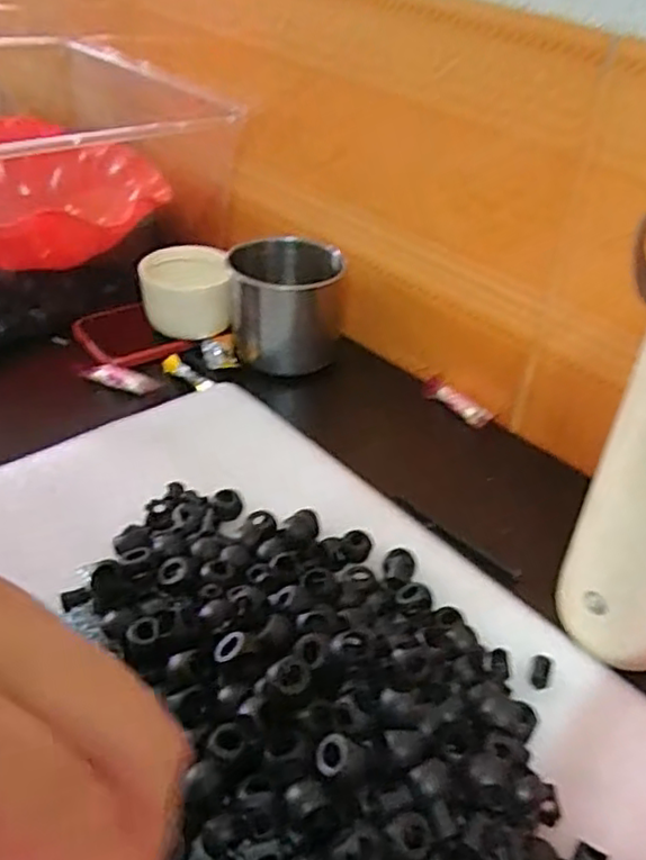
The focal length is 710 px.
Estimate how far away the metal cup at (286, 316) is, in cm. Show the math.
Edge pixels: (286, 236), (286, 379)
Physical span ≈ 10.6 cm
Span in the image = 379 - 236 = 143 px
Depth = focal length × physical span / span in the image = 710 × 10.6 / 143 = 52.6 cm
